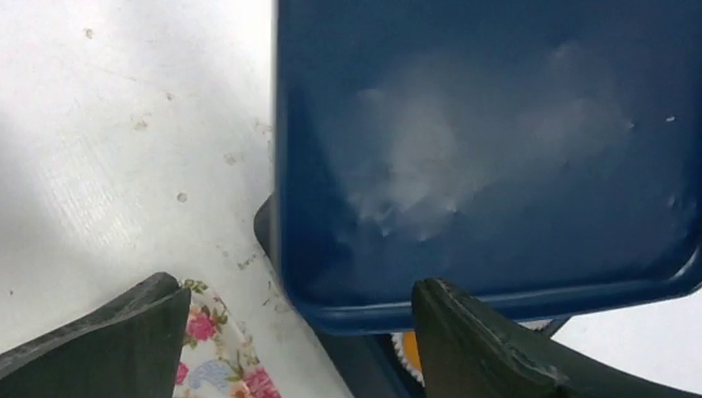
**How far is the point at column 510, row 106 from me, looking through this camera?**
about 204 millimeters

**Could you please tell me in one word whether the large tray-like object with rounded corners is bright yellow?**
Blue

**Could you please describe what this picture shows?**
Two dark gripper fingers reach in over a scuffed white surface, with a large shiny tray-like object, a flower-patterned item and a partly hidden dark object with something orange by it.

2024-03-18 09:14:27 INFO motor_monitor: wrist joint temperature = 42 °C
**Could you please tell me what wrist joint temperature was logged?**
42 °C

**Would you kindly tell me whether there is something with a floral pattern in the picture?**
Yes, there is an item with a floral pattern near the bottom.

